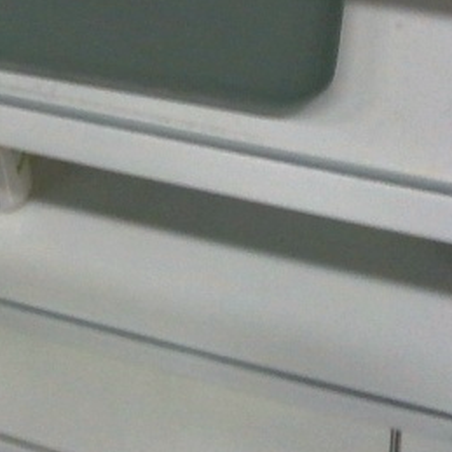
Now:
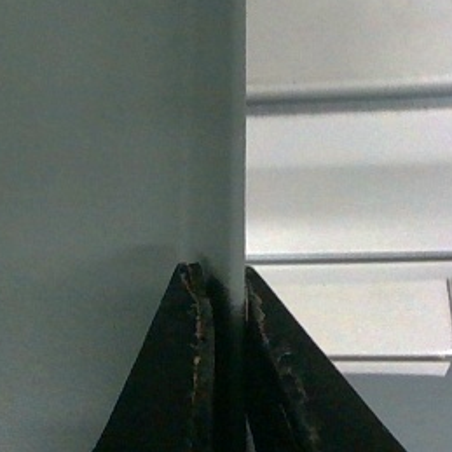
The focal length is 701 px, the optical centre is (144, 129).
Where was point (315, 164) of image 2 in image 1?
[285, 193]
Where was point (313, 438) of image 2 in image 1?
on the gripper
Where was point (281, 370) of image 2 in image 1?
on the gripper
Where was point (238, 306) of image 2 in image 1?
on the gripper
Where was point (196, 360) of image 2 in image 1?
on the gripper
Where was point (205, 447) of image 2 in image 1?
on the gripper
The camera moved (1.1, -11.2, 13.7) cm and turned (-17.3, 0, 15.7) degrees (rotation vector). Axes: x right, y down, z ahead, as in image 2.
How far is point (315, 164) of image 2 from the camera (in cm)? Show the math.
Same point in image 1: (285, 193)
Lens distortion: small
Corrected for the turn = (285, 193) rotated by (17.3, 0, -15.7) degrees = (272, -61)
Parallax in y = -61 - 164 = -225 px
Pixels from centre = -61 - 129 = -190 px
Depth = (focal length * move down - pixels from centre * move ahead) / parallax = (701 * (-11.2) - (-190) * 13.7) / (-225) = (-7851.2 - (-2603)) / (-225) = -5248.2 / (-225) = 23.3 cm
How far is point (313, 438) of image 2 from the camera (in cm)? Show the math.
Same point in image 1: it moves with the camera, so can't triangulate
Estimated depth ≈ 6.8 cm
